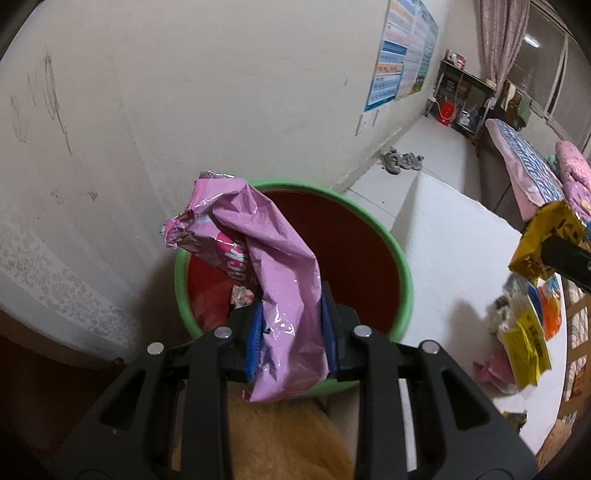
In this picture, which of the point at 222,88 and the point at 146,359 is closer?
the point at 146,359

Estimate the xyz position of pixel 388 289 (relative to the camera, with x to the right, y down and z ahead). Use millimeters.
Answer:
(106, 65, 234)

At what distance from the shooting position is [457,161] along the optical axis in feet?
4.603

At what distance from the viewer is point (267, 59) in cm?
28.1

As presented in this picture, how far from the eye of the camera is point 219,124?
0.300 m

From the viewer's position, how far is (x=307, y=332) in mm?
98

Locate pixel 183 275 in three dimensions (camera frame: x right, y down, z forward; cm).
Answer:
(-10.5, 4.1, 19.5)

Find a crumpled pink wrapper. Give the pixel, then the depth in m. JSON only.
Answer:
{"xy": [273, 273], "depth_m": 0.109}

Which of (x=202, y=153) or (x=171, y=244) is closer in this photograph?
(x=171, y=244)

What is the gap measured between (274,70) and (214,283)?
350 mm

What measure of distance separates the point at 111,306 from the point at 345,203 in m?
0.420

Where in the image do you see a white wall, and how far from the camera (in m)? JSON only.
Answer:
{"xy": [222, 111], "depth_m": 0.287}

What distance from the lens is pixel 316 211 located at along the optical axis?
1.006 ft

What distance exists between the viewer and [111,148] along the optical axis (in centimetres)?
18.3

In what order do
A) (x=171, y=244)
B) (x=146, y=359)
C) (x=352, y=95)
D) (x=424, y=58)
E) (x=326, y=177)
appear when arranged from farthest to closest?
(x=424, y=58) > (x=326, y=177) > (x=352, y=95) > (x=171, y=244) > (x=146, y=359)

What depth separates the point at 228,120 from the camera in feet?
1.012

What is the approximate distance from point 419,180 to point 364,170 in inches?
29.78

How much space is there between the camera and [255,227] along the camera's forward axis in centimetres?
11.7

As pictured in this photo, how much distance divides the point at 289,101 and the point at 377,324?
40.3cm

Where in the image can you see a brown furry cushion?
[281,439]

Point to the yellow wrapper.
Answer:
[533,239]

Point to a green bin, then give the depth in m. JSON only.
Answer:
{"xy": [405, 281], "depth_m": 0.210}
